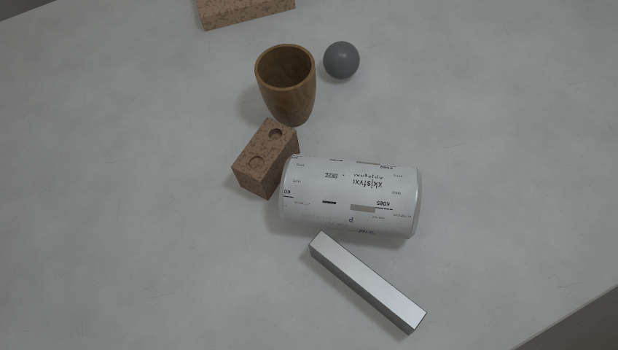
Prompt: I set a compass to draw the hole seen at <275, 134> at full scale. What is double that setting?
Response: 1.4 centimeters

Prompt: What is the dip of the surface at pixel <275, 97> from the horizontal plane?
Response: 89°

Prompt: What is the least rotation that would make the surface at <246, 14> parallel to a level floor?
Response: 90°

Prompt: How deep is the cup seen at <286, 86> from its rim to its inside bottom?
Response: 7.5 centimeters

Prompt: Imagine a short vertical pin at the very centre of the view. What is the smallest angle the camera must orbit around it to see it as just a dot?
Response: 28°

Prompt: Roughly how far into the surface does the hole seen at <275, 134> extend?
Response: 0.9 centimeters

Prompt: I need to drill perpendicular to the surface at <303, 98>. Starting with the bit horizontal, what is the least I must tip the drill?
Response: 2°

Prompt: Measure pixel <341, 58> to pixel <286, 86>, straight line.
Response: 6.8 centimeters

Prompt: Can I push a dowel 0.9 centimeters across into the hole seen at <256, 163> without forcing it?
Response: Yep

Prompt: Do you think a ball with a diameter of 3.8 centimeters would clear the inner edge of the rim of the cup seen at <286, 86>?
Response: Yep

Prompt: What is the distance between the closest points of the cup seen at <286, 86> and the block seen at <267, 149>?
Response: 1.2 centimeters

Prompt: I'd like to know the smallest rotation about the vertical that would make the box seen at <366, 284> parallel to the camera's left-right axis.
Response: 41°

